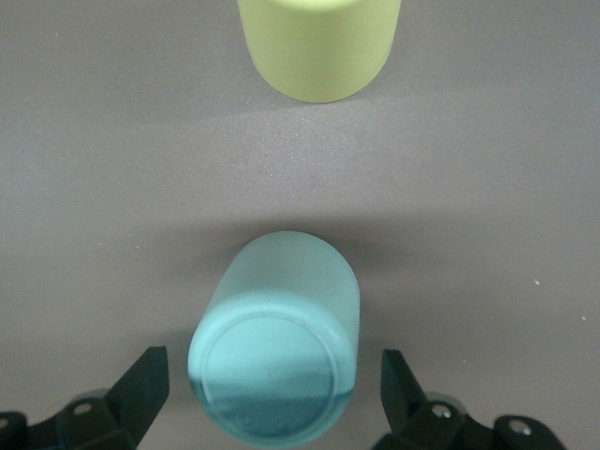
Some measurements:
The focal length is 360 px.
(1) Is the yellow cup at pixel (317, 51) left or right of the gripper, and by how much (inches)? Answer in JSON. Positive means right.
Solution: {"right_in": 0.6}
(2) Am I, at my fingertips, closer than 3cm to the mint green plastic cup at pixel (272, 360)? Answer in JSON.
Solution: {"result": false}
